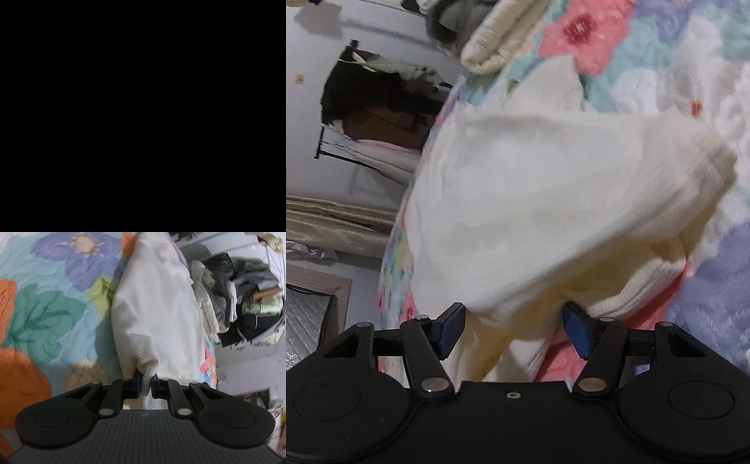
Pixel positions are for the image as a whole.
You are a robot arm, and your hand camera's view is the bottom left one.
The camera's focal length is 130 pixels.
Could you figure out which of the cream waffle-knit garment near (155, 307) and pixel (131, 331) is farther away? Return JSON. Answer: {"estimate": "cream waffle-knit garment near (155, 307)"}
Depth of pixel (70, 327) from the viewer? Report lengths in m. Return JSON. Answer: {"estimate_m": 0.118}
does the camera sit more than 0.04 m from the floral quilt near (44, 317)
Return JSON. Answer: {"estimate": true}
Pixel (100, 241) vs pixel (249, 286): is the first one nearer the camera? Return JSON. Answer: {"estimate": true}
Depth to pixel (145, 339), please. Report lengths in m. Return JSON. Answer: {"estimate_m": 0.148}
Tell me the distance between pixel (70, 327) and pixel (82, 358). Report lengths in m. Return JSON. Answer: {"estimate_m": 0.034}
